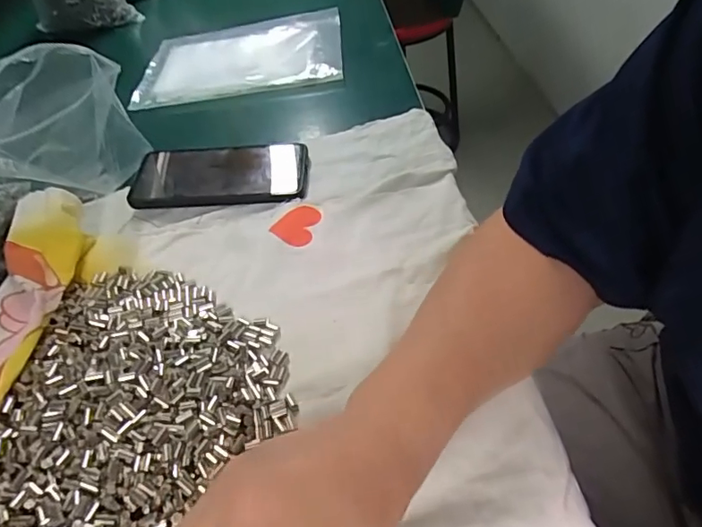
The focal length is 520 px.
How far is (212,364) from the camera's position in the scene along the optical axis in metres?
0.352

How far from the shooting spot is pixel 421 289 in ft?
1.268

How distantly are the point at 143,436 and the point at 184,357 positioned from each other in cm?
5.9

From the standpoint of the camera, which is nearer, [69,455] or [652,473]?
[69,455]

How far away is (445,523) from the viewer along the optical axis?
27.1 cm

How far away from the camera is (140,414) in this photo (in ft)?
1.060

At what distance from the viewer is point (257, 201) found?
0.477 metres

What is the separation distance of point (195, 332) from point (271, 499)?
0.666 feet

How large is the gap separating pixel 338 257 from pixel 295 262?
0.035 meters

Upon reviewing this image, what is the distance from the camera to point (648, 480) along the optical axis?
0.456 m

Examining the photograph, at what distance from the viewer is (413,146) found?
1.668 ft

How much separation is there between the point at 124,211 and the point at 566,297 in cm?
39.4

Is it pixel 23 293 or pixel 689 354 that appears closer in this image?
pixel 689 354

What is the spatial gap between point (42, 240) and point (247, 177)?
177 mm

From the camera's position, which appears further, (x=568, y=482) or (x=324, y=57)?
(x=324, y=57)

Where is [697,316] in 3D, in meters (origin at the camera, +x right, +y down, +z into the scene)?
(0.170, 0.026, 0.252)

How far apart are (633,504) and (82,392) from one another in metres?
0.459

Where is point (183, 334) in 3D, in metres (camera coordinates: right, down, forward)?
(-0.120, 0.051, 0.377)

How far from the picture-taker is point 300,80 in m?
0.620

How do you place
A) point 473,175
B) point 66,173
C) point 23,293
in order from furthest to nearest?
point 473,175
point 66,173
point 23,293

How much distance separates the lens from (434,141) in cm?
51.6

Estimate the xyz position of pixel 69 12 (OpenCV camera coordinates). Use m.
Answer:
(-0.430, -0.383, 0.801)

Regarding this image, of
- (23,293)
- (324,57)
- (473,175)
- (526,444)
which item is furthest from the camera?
(473,175)
